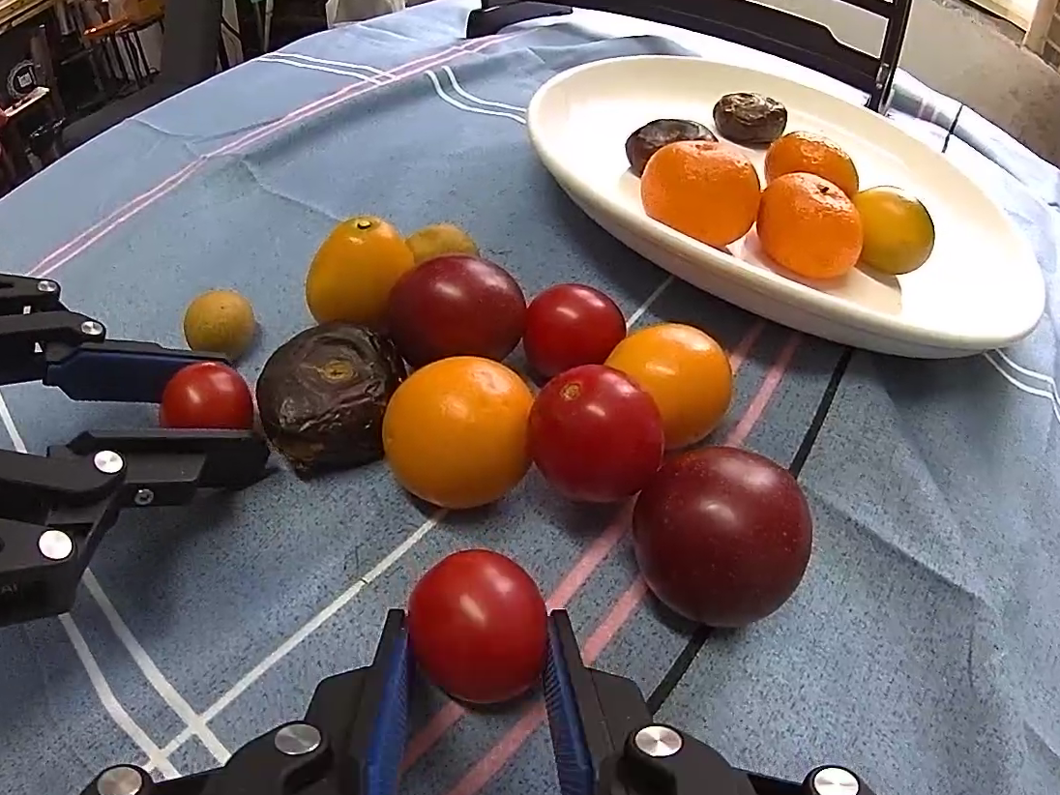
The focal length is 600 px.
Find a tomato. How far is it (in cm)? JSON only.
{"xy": [597, 432], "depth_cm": 12.2}
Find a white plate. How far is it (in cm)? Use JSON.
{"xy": [908, 323], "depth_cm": 14.1}
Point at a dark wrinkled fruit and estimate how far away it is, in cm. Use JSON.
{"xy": [322, 393], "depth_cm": 15.3}
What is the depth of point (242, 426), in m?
0.154
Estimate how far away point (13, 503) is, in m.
0.097
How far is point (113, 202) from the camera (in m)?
0.280
